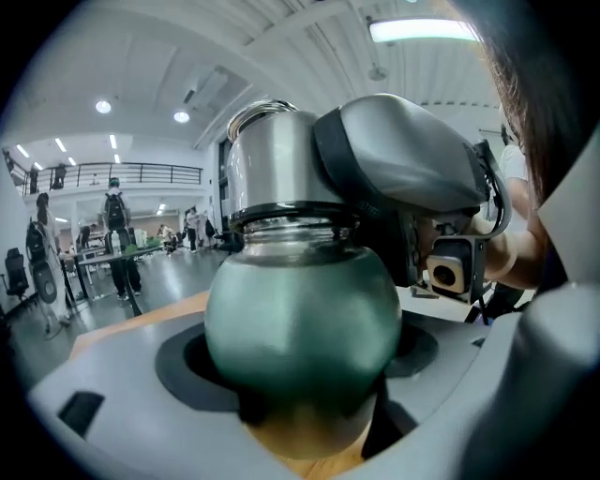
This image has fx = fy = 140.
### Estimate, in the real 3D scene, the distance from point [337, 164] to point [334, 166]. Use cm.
0.2

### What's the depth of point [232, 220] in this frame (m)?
0.062

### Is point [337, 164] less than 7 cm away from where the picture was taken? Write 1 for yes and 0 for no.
1

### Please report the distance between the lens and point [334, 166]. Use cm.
4.9

